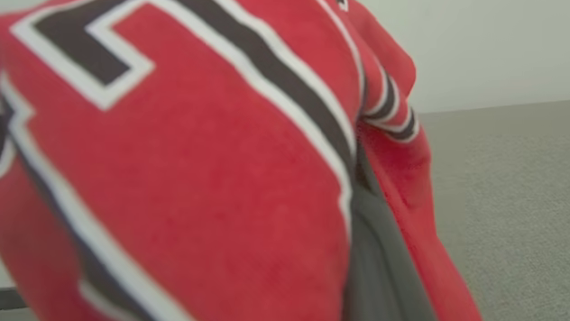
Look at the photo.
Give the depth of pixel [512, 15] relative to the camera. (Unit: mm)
around 630 mm

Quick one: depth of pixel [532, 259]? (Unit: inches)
around 13.6 in

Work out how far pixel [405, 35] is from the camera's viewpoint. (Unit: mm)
around 630 mm

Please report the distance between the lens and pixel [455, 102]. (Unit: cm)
around 69.7 cm

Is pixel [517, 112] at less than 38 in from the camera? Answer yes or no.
yes

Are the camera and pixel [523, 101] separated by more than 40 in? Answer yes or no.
no

